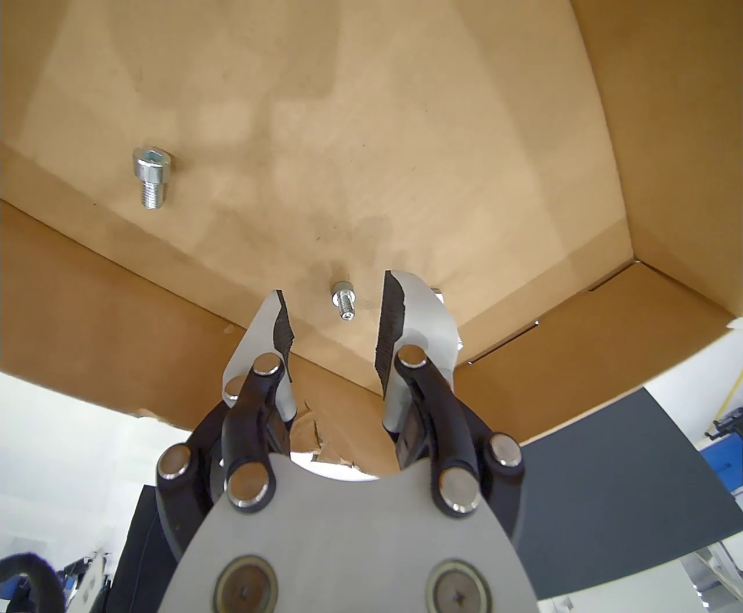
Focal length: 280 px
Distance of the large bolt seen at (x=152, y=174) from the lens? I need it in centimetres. 9.7 cm
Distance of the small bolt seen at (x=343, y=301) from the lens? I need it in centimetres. 14.6 cm
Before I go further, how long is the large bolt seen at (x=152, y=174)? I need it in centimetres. 2.3 cm
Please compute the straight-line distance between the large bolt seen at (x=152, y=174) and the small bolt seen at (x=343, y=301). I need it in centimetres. 9.3 cm
